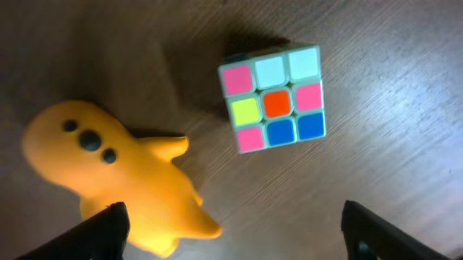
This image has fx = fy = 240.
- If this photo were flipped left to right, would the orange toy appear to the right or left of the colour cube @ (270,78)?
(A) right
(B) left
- (A)
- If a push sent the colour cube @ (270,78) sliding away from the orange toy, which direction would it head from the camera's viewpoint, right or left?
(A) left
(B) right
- (B)
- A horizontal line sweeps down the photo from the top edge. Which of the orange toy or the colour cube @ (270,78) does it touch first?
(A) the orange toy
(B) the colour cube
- (B)
